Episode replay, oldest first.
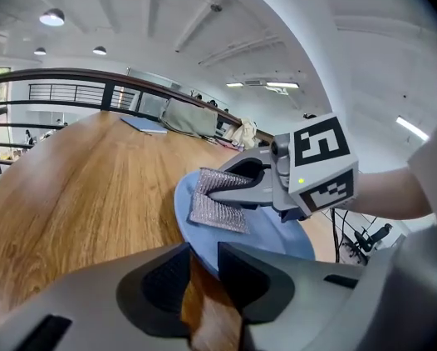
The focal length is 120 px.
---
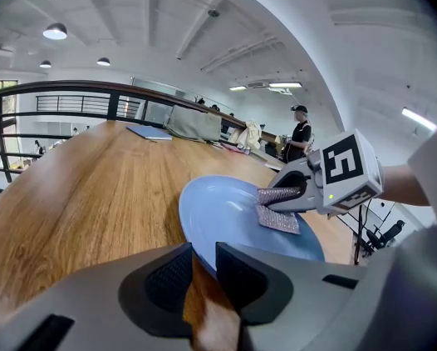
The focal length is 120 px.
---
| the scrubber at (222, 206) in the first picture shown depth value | 18.5 cm |
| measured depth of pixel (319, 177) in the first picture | 8.7 cm |
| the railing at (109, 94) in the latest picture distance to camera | 56.6 cm |
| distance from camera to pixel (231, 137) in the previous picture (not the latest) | 118.3 cm |
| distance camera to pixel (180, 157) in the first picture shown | 35.2 cm |
